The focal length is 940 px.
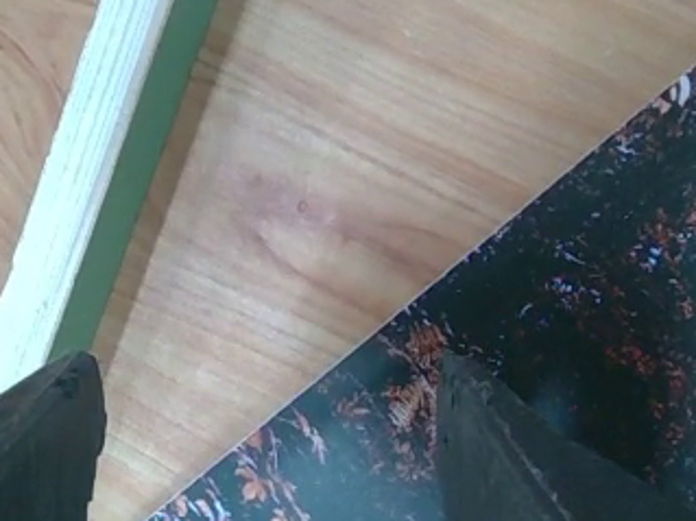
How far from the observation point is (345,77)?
0.19 meters

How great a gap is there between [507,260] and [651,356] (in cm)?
3.0

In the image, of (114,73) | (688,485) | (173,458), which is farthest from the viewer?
(173,458)

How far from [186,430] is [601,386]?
0.298 feet

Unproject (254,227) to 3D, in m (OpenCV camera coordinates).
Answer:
(-0.020, -0.007, 0.198)

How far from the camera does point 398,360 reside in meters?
0.18

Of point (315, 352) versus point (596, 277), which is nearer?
point (596, 277)

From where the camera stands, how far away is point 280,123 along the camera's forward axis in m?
0.19

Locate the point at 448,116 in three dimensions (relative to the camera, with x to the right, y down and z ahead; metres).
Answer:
(0.019, -0.028, 0.186)

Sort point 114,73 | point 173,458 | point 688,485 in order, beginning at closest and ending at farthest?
point 688,485, point 114,73, point 173,458

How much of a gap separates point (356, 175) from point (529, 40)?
42mm

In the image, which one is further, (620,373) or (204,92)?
(204,92)

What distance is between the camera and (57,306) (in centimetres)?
20.0

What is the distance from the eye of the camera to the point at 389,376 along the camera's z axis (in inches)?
7.15

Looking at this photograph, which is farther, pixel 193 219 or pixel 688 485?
pixel 193 219

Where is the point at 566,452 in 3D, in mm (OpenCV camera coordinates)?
(24, 21, 103)

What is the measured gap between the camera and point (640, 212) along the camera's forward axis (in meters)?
0.16

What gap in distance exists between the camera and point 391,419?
0.599 ft

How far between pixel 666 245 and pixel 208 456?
0.11 m

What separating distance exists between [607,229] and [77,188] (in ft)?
0.35

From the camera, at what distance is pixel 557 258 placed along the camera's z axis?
169 mm

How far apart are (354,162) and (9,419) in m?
0.10

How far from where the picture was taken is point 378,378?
182 mm
